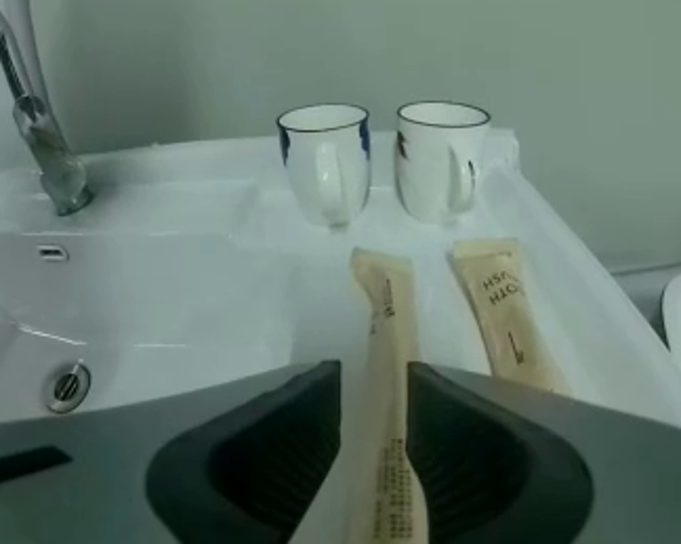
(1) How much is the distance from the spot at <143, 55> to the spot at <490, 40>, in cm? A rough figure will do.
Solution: 51 cm
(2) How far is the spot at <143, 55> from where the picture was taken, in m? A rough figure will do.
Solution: 0.37 m
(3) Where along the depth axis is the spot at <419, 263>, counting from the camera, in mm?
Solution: 240 mm
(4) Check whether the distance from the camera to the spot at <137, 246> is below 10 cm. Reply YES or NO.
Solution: NO
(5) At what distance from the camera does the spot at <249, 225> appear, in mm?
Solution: 297 mm
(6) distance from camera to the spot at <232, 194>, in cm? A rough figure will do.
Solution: 32 cm
